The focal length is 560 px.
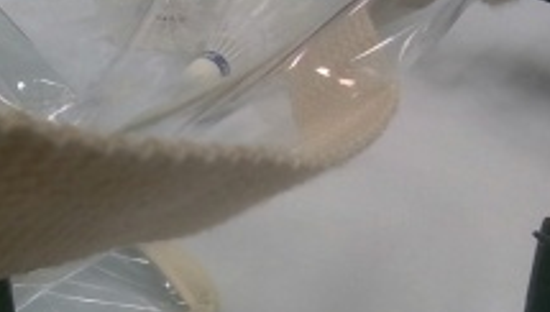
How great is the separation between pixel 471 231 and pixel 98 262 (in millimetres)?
165

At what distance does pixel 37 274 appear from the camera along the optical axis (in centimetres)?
17.0

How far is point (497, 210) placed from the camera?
10.76 inches

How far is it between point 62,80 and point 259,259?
140 millimetres

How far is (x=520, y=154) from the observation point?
1.063 feet

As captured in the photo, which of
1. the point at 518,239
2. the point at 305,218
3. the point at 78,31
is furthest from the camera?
the point at 78,31

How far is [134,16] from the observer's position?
0.34 meters

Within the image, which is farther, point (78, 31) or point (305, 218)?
point (78, 31)

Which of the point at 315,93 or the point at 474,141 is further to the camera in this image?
the point at 474,141

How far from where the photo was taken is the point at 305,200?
24.3 cm

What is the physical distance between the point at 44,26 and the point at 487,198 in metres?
0.25

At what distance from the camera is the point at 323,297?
0.20 metres

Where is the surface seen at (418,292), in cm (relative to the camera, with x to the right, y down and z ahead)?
(5.4, 5.3, 21.6)

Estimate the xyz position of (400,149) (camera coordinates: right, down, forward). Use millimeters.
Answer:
(63, -3, 295)

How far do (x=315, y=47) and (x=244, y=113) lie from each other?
148mm

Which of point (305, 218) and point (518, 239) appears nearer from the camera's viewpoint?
point (305, 218)

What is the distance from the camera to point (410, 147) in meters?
0.30

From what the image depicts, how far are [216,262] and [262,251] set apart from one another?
20mm

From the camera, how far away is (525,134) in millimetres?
344

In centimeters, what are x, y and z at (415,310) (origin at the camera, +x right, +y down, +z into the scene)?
(5.2, 5.8, 20.8)

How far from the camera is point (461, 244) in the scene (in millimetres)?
246

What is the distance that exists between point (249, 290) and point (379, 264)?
0.190ft

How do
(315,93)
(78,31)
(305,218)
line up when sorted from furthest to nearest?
(78,31) > (305,218) > (315,93)
